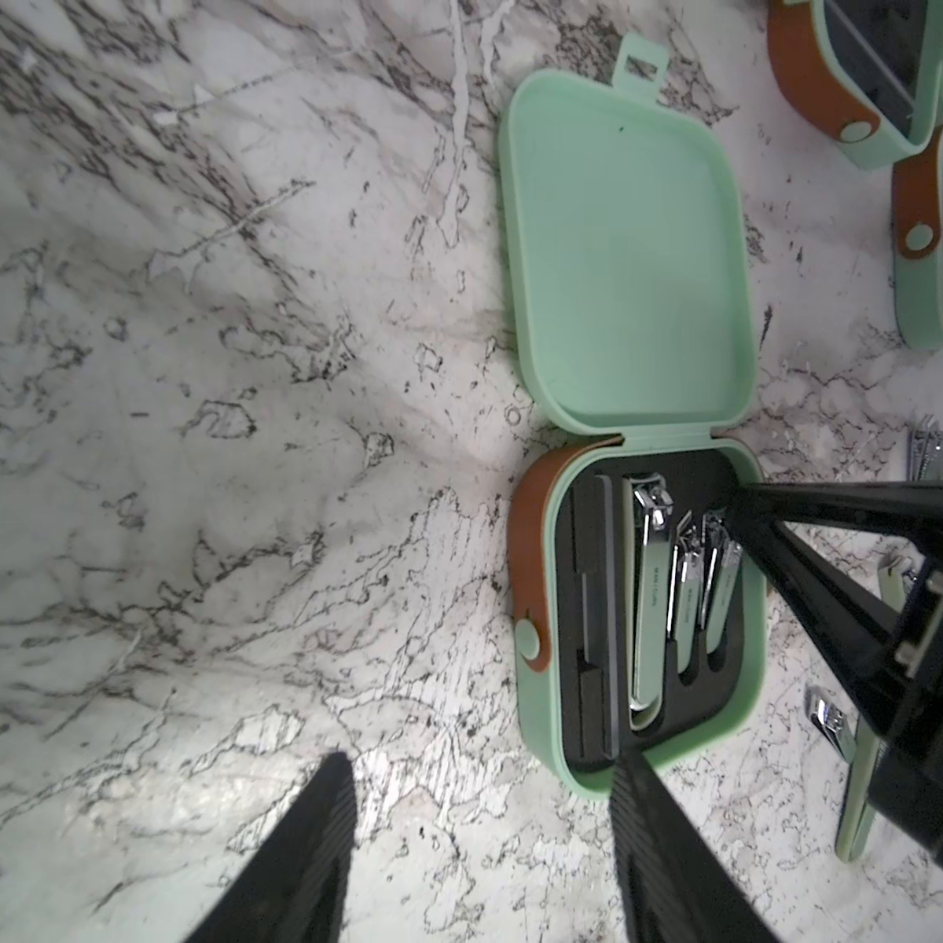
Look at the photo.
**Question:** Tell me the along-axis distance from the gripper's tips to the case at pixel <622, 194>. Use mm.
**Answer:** 142 millimetres from the fingertips.

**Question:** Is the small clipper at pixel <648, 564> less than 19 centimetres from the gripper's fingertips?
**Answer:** yes

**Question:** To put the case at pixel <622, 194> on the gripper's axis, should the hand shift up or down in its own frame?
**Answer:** It's up.

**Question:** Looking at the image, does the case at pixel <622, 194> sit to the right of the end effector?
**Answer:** yes

